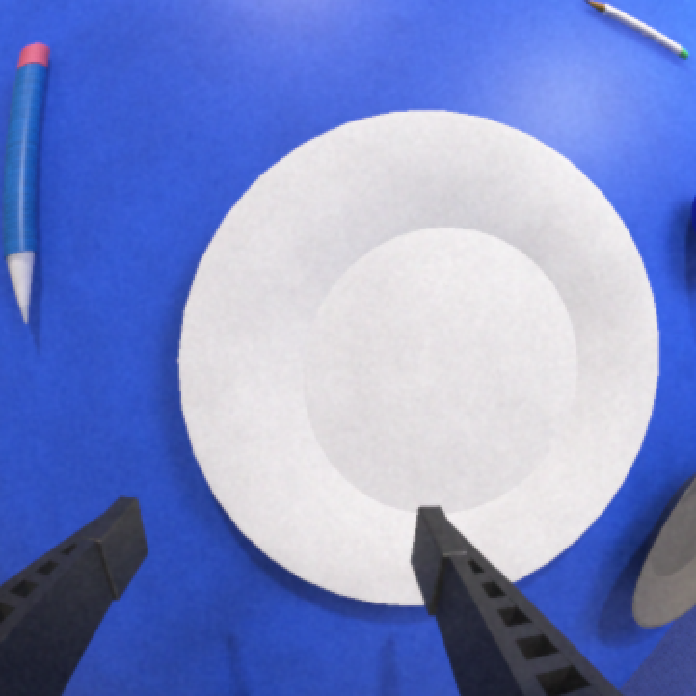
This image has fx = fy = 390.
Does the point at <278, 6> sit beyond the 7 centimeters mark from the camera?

yes

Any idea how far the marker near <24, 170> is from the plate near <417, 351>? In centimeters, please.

19.1 centimeters

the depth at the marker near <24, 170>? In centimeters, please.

12.0 centimeters

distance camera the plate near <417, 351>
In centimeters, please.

15.1 centimeters

